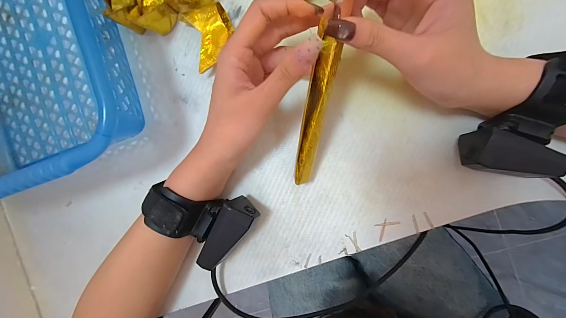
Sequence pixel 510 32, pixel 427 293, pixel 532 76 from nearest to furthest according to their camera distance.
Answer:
1. pixel 532 76
2. pixel 510 32
3. pixel 427 293

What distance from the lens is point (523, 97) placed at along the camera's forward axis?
0.176 meters

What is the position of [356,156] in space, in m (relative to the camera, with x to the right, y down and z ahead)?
(0.071, -0.003, 0.243)

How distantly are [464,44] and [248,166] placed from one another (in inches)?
7.85

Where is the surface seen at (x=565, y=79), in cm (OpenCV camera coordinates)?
(18.6, -5.3, 16.5)

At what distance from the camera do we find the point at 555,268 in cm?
95.2

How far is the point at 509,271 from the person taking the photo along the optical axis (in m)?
0.988

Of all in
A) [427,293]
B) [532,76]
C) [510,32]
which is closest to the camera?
[532,76]

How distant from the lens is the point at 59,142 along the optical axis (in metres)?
0.284

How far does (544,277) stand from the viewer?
0.963 meters

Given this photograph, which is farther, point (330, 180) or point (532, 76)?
point (330, 180)

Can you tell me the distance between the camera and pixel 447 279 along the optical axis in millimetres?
339

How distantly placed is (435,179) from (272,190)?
0.157 metres

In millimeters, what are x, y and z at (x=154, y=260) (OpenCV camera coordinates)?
(-113, 90, 221)

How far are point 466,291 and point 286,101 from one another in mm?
363

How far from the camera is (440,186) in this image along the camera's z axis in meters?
0.234

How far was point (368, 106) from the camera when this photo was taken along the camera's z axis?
240mm

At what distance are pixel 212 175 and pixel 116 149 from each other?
0.150 meters

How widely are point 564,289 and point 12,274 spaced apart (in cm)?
158.0

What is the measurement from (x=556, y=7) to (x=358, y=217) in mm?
250

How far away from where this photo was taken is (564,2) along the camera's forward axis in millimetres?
216

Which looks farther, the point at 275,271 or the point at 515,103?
the point at 275,271

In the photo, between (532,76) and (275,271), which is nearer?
(532,76)
